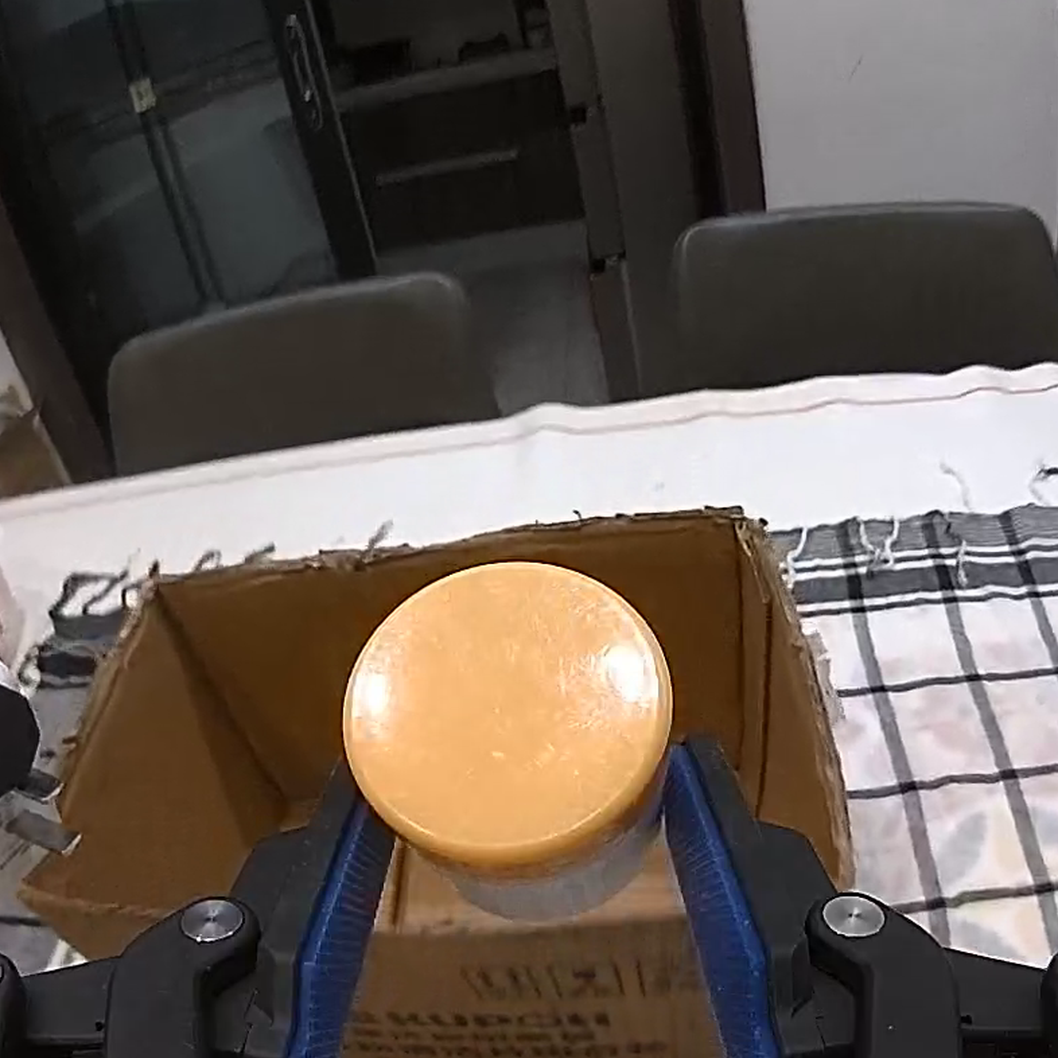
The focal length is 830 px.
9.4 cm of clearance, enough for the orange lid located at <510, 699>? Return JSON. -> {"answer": true}
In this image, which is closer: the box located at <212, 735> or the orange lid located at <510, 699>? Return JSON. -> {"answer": "orange lid"}
